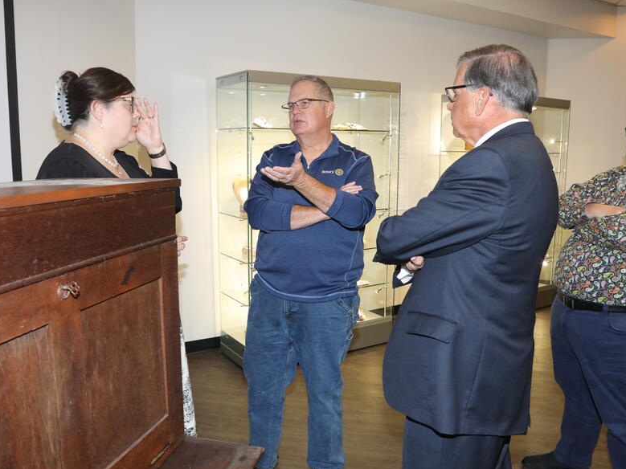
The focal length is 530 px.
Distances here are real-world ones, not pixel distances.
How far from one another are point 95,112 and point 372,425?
7.75 ft

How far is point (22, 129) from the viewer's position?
282cm

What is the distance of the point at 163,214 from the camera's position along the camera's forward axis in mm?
1226

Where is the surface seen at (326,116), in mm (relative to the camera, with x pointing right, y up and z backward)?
(63, 549, -2485)

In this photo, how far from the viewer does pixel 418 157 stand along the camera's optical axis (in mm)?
5629

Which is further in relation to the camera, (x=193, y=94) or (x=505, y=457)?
(x=193, y=94)

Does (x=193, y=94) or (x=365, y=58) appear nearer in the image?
(x=193, y=94)

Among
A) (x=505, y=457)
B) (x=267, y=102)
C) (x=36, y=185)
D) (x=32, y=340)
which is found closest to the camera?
(x=32, y=340)

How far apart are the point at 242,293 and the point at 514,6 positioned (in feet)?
12.9

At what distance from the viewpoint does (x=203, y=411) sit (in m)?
3.34

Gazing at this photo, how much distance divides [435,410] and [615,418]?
1.20 metres

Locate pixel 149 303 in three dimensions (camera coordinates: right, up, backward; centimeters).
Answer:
(-36, -15, -117)

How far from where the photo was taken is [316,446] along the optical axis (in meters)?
2.47

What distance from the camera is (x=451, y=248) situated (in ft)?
5.18

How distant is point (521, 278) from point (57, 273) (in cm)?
130

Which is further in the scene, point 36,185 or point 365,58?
point 365,58

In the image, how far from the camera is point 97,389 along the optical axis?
39.1 inches

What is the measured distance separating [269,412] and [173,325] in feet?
4.44

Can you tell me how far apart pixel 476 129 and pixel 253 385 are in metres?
1.53

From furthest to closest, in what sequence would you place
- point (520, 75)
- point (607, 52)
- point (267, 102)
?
point (607, 52) → point (267, 102) → point (520, 75)

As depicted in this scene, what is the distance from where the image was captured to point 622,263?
2.26 metres

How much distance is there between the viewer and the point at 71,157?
173 cm

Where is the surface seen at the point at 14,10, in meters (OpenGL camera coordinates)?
(-1.55, 1.16, -2.73)
